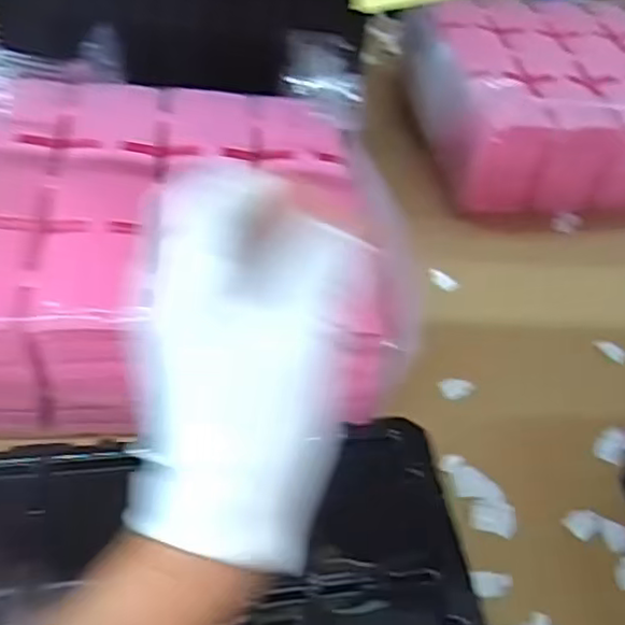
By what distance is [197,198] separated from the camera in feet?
0.826

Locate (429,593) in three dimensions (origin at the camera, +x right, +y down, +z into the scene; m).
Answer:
(0.072, 0.173, 0.430)

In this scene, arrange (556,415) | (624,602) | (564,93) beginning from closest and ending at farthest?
(624,602)
(556,415)
(564,93)

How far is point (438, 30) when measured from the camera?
73.6 centimetres

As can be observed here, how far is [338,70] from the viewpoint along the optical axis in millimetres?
657

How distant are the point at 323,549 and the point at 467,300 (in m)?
0.349

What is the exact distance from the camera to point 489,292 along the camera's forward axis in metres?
0.704

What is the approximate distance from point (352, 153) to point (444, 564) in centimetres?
34.0

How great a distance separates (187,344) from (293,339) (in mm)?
35

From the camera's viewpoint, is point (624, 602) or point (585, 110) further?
point (585, 110)

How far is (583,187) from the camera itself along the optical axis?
726mm

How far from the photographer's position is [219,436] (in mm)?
237

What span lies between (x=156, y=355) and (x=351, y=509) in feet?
0.885

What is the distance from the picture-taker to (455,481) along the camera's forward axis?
0.539 metres

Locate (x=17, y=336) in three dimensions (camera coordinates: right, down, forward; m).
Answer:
(-0.184, 0.015, 0.456)

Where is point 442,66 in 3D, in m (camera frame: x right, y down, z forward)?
(0.132, -0.250, 0.715)

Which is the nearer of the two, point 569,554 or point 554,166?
point 569,554

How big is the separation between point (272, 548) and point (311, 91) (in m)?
0.506

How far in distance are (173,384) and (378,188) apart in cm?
37.3

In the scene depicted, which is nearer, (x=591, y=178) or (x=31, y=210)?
(x=31, y=210)

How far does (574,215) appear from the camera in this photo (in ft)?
2.444

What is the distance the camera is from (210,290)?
239 mm

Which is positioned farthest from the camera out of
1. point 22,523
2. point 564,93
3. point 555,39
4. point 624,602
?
point 555,39
